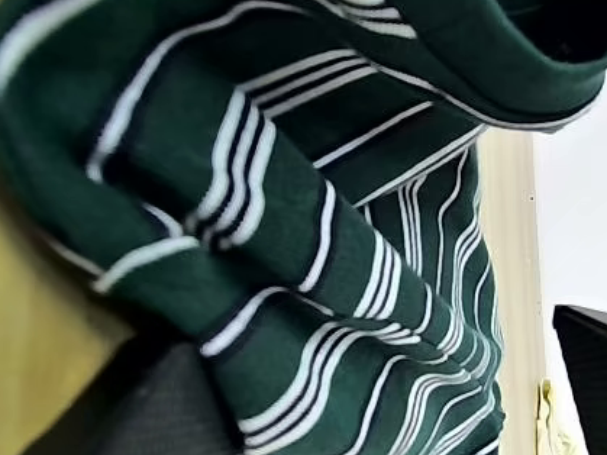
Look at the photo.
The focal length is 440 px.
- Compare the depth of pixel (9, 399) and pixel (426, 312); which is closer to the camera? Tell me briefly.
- Pixel (9, 399), it seems.
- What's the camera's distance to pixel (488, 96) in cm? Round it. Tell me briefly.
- 9 centimeters, roughly.
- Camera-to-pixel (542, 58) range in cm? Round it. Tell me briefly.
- Roughly 8 centimeters from the viewpoint.
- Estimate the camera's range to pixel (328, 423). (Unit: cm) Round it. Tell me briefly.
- Roughly 10 centimeters from the viewpoint.
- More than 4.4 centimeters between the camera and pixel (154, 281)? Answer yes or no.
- Yes
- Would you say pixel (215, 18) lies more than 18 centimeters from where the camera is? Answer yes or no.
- No
